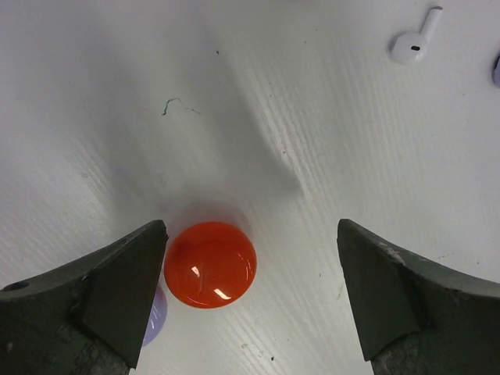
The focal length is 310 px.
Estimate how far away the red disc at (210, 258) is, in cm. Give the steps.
Physical span ≈ 4.5 cm
Opposite edges: (210, 222), (210, 307)
Apparent span = 307 - 222 = 85 px
Distance = focal length · physical span / apparent span = 310 · 4.5 / 85 = 16.4 cm
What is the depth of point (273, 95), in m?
0.151
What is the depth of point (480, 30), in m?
0.163
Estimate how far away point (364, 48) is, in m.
0.153
